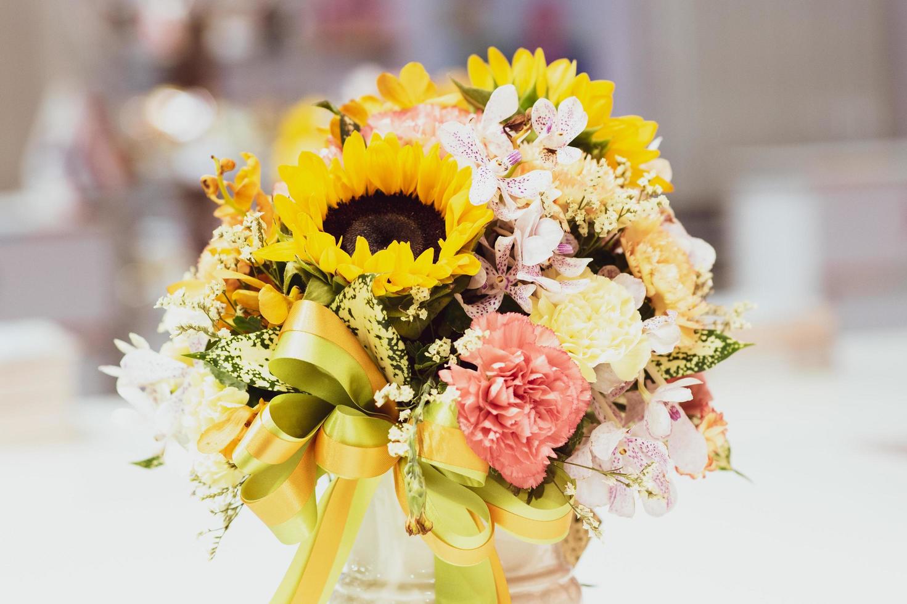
The image puts the clear glass vase at a depth of 65.1 cm.
The depth at the cream carnation at (594, 325) is 60.5 cm.
From the lens, the sunflower at (381, 216) is about 63.7 cm away.
